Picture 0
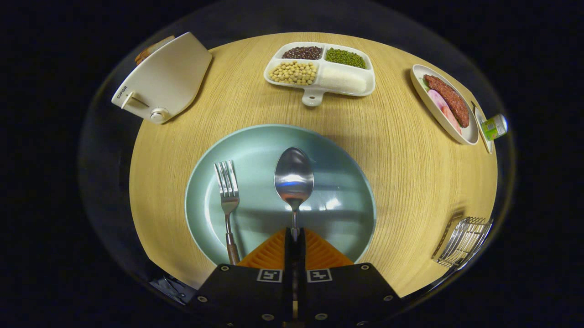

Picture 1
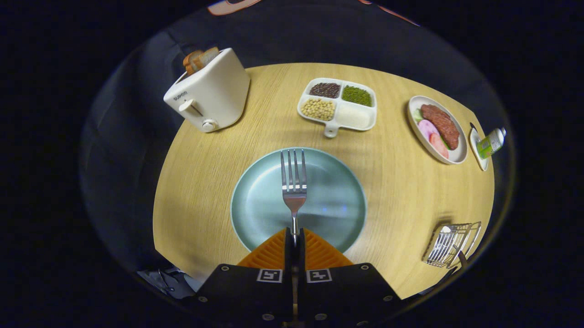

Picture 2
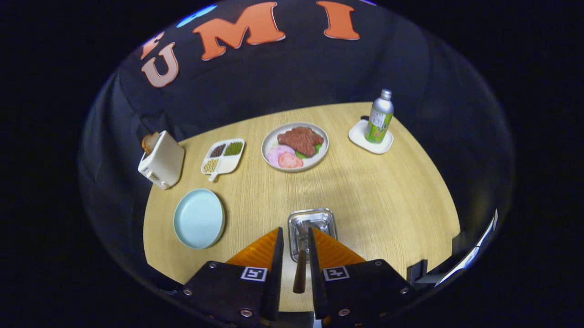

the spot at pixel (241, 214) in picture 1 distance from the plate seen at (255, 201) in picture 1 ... 0.037 meters
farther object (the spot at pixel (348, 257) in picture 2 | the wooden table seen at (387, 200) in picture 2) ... The wooden table seen at (387, 200) in picture 2
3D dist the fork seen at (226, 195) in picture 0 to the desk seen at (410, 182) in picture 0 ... 0.229 meters
